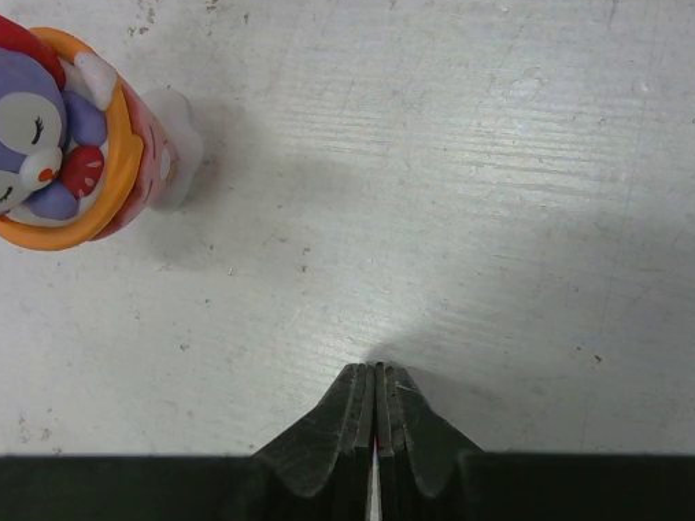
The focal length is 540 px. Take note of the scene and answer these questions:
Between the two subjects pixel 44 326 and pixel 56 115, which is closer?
pixel 56 115

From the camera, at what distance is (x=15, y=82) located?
0.110 metres

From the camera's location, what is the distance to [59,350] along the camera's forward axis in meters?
0.195

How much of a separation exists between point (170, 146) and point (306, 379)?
7.7 centimetres

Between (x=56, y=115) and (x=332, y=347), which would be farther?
(x=332, y=347)

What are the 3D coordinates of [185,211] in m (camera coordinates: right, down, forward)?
(-0.050, -0.015, 0.172)

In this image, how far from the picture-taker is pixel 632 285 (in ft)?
0.415

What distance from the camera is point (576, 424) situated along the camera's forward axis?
0.132 meters

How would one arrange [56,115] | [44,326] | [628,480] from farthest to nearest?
[44,326] > [56,115] > [628,480]

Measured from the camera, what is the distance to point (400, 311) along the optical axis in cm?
14.8

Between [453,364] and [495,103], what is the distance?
0.069 metres

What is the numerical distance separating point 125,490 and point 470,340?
0.391 ft

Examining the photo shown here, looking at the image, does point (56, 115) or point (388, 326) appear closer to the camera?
point (56, 115)

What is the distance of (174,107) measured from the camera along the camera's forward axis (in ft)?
0.562

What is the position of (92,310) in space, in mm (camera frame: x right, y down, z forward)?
(-87, 17, 188)

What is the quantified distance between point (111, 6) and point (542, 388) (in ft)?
0.572

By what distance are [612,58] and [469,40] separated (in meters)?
0.035

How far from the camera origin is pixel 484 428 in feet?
0.463

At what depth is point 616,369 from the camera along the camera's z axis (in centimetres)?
12.8

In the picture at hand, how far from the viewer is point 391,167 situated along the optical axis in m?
0.147

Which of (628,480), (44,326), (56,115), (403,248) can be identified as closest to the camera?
(628,480)

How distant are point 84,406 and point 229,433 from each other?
0.060 metres

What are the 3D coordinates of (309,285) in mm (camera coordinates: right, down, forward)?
(-11, 8, 158)
